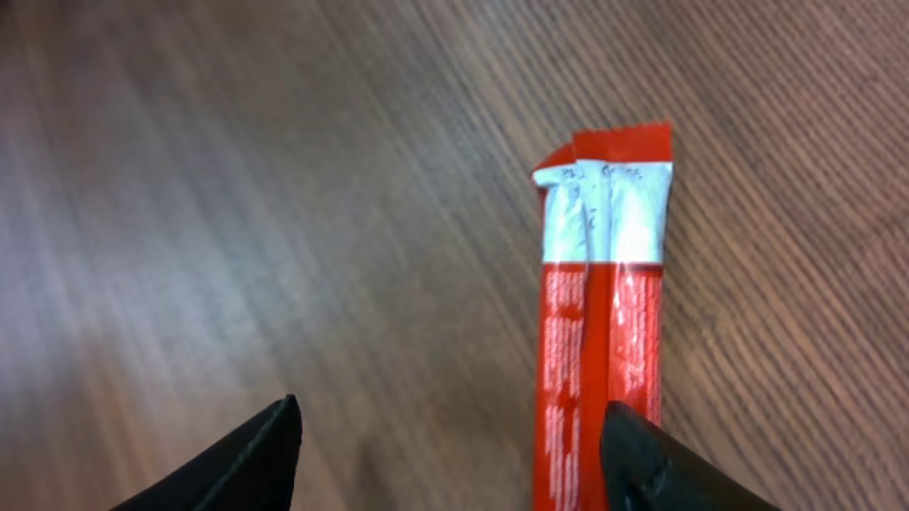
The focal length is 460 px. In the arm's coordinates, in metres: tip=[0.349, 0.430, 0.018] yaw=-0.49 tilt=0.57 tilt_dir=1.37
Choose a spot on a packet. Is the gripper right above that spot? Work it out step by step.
Packet: at (604, 178)
Spot straight below the gripper: (468, 397)
Offset right in the image: about 0.034 m
Offset up in the image: about 0.055 m
Image right, in the arm's axes = (cos(yaw), sin(yaw)) = (cos(-0.49), sin(-0.49)) = (0.882, -0.471)
Image up, in the arm's axes = (-sin(yaw), cos(yaw)) = (0.471, 0.882)
Move = offset right * image right + offset up * image up = 0.034 * (0.882, -0.471) + 0.055 * (0.471, 0.882) = (0.056, 0.032) m
New position = tip + move = (0.349, 0.430) + (0.056, 0.032) = (0.405, 0.462) m
Length of the move = sqrt(0.056^2 + 0.032^2) = 0.064 m
Lined up (within 0.02 m)? 0.064 >= 0.02, so no
